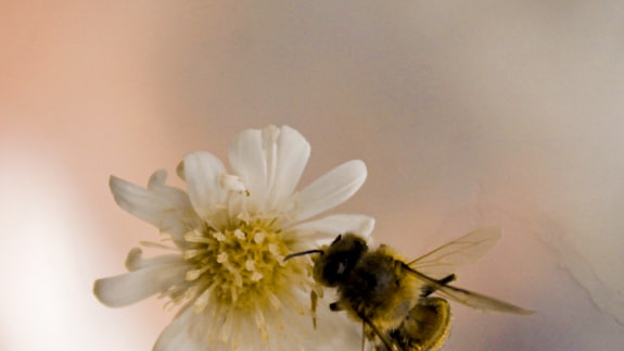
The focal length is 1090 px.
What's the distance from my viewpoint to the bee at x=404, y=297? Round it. 0.07 m
